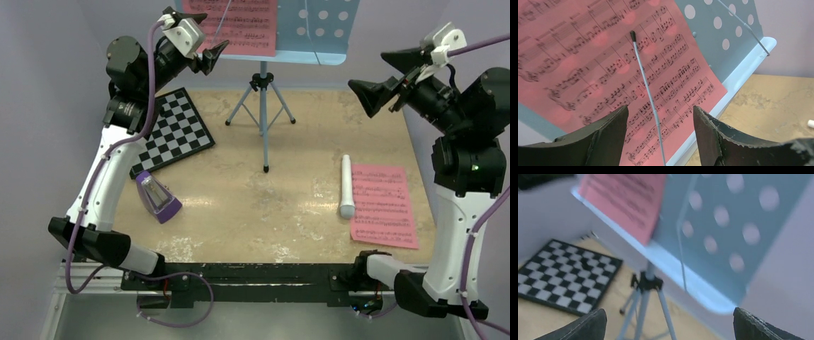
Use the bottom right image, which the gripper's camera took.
(1) How far away is the stand at column 740, row 222 from the hand's fingertips?
Solution: approximately 7.0 inches
